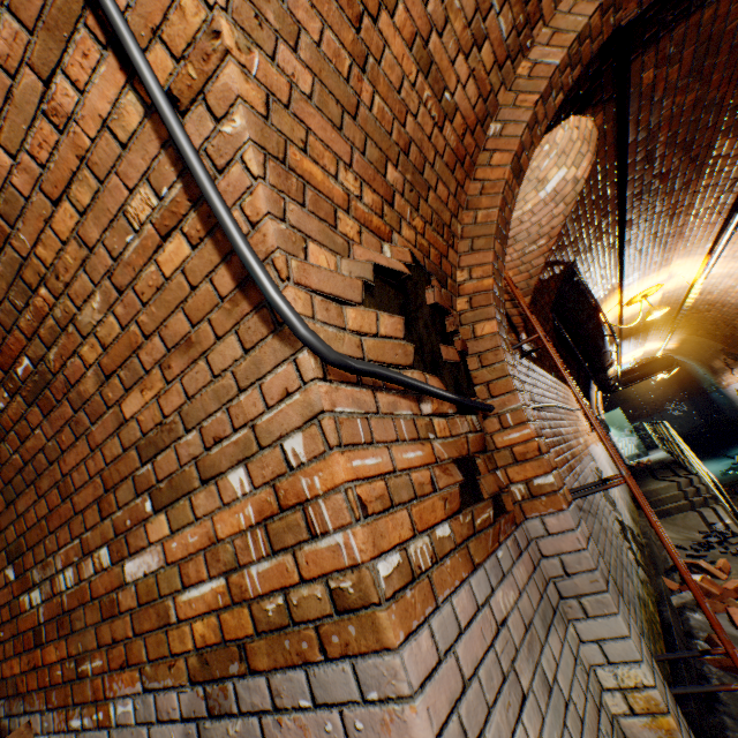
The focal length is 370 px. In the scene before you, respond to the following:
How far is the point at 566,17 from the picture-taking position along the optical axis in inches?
82.0

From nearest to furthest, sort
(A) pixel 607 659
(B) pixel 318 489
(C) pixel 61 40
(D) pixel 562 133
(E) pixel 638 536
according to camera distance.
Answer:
(B) pixel 318 489, (C) pixel 61 40, (A) pixel 607 659, (D) pixel 562 133, (E) pixel 638 536

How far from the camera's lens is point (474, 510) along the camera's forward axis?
137 cm

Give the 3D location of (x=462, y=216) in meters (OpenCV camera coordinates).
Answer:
(0.58, -0.95, 2.29)

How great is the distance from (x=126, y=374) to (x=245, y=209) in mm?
826

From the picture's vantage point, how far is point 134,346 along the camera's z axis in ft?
4.45

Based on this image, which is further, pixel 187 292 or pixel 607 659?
pixel 607 659

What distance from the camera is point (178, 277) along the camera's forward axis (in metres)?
1.20

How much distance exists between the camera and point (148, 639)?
4.41 feet

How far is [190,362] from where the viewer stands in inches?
48.6

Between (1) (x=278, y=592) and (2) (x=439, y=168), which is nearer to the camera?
(1) (x=278, y=592)

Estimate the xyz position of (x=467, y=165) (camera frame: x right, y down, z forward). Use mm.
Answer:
(591, -1221, 2213)

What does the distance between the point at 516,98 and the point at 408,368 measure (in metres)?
1.91

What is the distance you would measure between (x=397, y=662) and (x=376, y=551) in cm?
22

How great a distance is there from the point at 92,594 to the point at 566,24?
3.74 metres

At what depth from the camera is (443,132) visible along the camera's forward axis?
192 centimetres

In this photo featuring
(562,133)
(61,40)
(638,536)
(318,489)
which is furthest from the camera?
(638,536)

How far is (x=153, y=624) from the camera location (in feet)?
4.36

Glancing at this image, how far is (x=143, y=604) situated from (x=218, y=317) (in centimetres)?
112

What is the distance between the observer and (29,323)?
1561mm

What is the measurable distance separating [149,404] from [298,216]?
0.87 m

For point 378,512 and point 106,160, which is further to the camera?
point 106,160

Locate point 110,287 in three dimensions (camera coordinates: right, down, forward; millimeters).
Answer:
(-938, -295, 1337)
